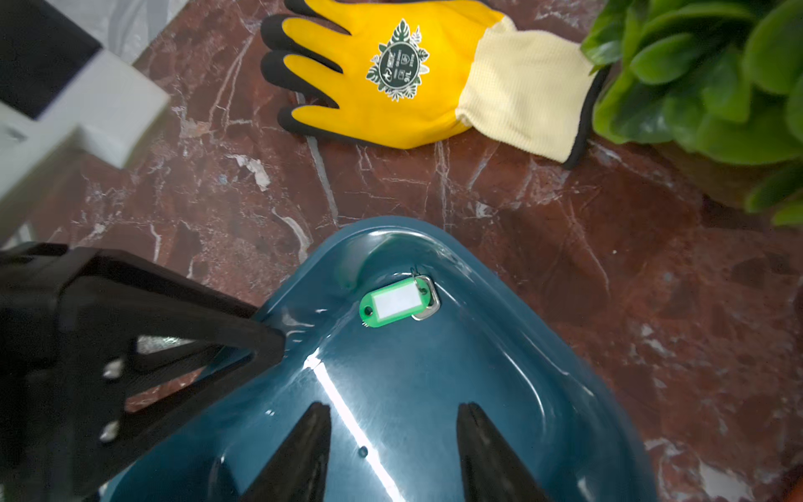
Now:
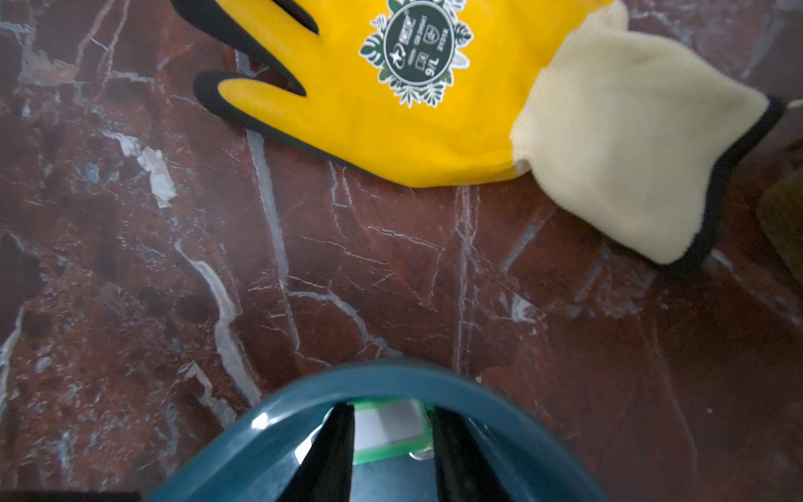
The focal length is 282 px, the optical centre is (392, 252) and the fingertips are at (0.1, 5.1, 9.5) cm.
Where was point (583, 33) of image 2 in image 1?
[486, 39]
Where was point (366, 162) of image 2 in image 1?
[377, 138]
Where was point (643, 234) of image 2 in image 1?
[544, 144]
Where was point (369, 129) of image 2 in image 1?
[376, 118]
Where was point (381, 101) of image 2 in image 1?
[380, 101]
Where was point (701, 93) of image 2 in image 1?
[563, 54]
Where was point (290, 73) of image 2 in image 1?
[329, 97]
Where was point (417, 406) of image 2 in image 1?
[415, 287]
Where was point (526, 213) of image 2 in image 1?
[480, 152]
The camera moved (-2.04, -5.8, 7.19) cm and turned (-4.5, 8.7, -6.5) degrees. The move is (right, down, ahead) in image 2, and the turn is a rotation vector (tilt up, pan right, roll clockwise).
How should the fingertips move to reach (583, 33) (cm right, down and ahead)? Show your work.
In image 1: (486, 39)
Lens distortion: small
Without the rotation = (486, 39) rotated by (4.5, -8.7, 6.5) degrees = (469, 23)
Disparity in x = 469 − 583 = -114 px
Pixels from centre = 469 − 392 = 77 px
Depth = (focal length × move right − pixels from centre × move ahead) ÷ disparity = (282 × (-2.04) − 77 × 7.19) ÷ (-114) = (-575.28 − 553.63) ÷ (-114) = -1128.91 ÷ (-114) = 9.9 cm
Right of the camera ≈ 6.7 cm
Down from the camera ≈ -7.2 cm
Offset = (right, down, depth) − fingertips = (6.7, -7.2, 9.9) − (0.1, 5.1, 9.5) = (6.6, -12.3, 0.4) cm
Is that point where the fingertips would close? no
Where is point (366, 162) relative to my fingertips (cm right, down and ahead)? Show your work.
In image 1: (377, 138)
Lens distortion: small, but non-square pixels can throw off triangulation
Estimated depth ≈ 11.7 cm
Right of the camera ≈ -1.1 cm
Down from the camera ≈ -3.5 cm
Offset = (right, down, depth) − fingertips = (-1.1, -3.5, 11.7) − (0.1, 5.1, 9.5) = (-1.2, -8.6, 2.2) cm
Is that point where the fingertips would close? no
